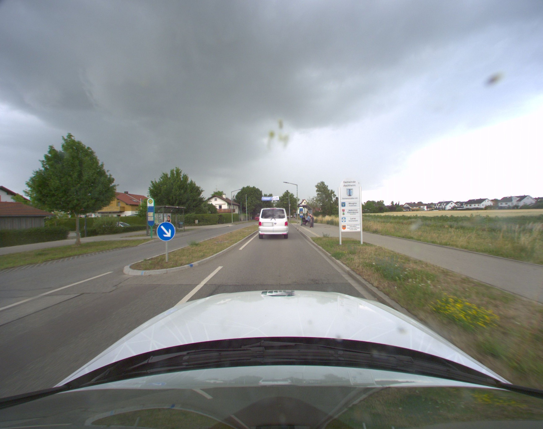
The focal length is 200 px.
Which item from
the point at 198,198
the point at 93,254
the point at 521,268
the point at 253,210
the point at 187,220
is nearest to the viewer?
the point at 521,268

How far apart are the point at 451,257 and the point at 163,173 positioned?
81.9 feet

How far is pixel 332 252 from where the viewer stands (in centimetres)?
712

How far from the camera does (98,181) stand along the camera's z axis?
12.5 m

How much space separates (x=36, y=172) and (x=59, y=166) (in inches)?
40.1

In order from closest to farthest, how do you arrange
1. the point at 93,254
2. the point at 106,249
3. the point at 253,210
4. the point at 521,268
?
the point at 521,268 < the point at 93,254 < the point at 106,249 < the point at 253,210

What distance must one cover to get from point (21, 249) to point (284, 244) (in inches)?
632

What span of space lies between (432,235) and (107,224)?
92.2 feet

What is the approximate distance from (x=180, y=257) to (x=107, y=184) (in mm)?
10138

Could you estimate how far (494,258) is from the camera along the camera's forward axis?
617cm

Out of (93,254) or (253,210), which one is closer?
(93,254)

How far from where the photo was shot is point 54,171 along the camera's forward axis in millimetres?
11429

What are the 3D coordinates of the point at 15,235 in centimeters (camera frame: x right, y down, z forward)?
(-1786, 150, 1397)

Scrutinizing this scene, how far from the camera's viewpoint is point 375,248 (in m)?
7.70

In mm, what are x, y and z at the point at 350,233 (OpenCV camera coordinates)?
(5376, 1445, 14491)

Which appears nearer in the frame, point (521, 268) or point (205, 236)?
point (521, 268)

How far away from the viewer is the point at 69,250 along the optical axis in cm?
1193

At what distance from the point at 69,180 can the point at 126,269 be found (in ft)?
33.2

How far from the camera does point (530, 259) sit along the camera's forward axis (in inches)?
228

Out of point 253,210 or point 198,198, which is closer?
point 198,198

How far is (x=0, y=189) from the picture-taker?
48123 millimetres

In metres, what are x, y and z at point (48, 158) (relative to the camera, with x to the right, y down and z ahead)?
(-12.92, -3.11, 11.59)

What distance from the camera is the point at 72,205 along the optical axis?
11885 millimetres
